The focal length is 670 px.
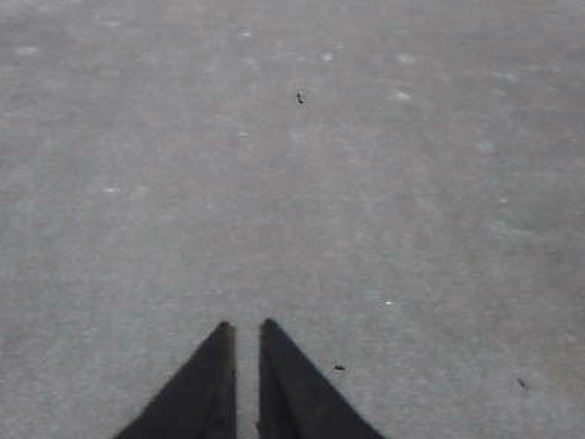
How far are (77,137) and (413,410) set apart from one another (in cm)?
25.9

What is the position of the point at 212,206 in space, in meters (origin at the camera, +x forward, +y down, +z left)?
(0.360, -0.007, 0.043)

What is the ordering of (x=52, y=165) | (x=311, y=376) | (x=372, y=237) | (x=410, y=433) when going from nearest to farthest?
1. (x=311, y=376)
2. (x=410, y=433)
3. (x=372, y=237)
4. (x=52, y=165)

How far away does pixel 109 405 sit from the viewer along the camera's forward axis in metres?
0.251

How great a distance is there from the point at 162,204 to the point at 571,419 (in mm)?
214

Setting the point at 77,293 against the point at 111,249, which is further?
the point at 111,249

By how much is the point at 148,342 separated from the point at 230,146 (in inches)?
6.58

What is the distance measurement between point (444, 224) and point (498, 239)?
0.028 meters

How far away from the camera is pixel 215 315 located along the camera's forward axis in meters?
0.294

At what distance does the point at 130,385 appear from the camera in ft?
0.852

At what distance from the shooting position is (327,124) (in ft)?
1.467

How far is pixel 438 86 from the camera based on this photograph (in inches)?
20.09

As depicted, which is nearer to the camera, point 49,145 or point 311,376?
point 311,376

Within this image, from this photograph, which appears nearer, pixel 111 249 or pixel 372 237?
pixel 111 249

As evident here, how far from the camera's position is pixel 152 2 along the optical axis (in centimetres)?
62.2

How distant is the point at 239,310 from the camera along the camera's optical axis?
29.9 centimetres

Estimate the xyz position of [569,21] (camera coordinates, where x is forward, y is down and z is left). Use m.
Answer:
(0.657, -0.192, -0.266)

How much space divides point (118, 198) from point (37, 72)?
0.177m

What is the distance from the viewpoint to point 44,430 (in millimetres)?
240

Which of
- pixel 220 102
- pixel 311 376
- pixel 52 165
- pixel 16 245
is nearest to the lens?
pixel 311 376

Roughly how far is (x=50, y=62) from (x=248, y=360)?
324 mm

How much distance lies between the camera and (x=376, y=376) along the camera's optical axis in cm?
27.5

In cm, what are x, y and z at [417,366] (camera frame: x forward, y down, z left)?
(28.2, 6.0, -5.1)
